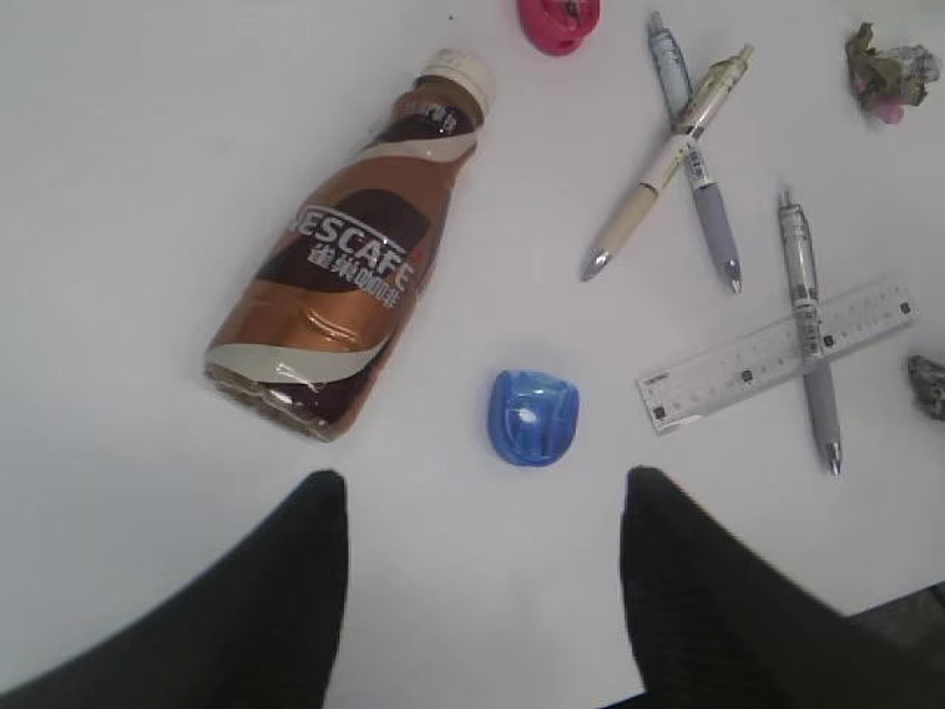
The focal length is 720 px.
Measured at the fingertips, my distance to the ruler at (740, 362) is 27cm.
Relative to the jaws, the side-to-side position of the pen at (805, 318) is 17cm to the right.
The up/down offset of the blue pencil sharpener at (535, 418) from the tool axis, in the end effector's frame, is 7cm down.
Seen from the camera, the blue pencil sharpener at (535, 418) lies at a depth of 30cm.
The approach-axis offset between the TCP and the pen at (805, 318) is 25cm.
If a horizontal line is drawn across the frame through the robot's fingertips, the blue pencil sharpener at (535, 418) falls above it.
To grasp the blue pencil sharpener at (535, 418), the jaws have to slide right.
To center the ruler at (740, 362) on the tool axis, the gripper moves 13cm to the right and 7cm down.
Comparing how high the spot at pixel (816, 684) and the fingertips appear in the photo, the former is lower.
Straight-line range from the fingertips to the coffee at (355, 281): 15cm.
